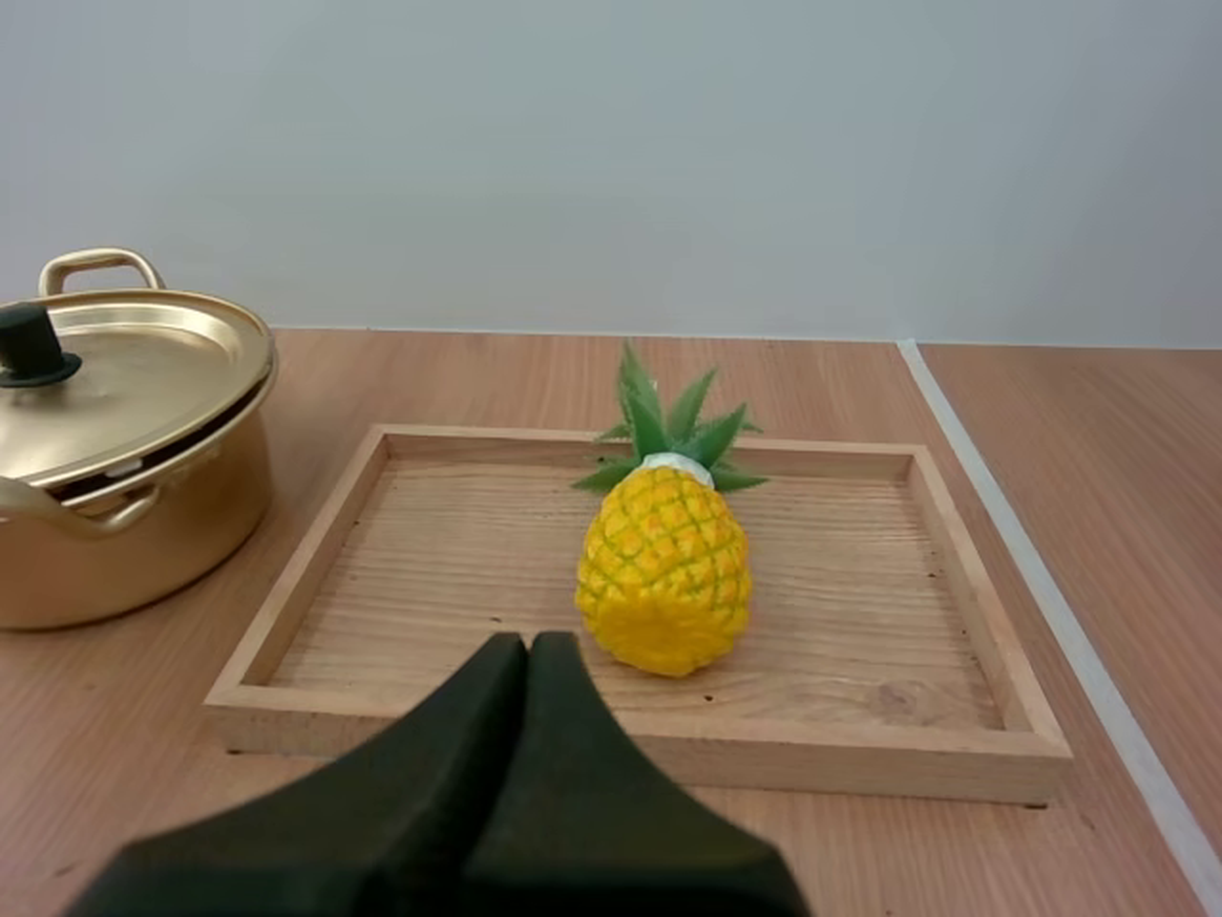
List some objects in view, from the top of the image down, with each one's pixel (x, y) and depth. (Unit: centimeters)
gold metal pot: [134, 461], 24.5 cm
yellow toy pineapple: [663, 587], 21.9 cm
wooden tray: [879, 652], 26.3 cm

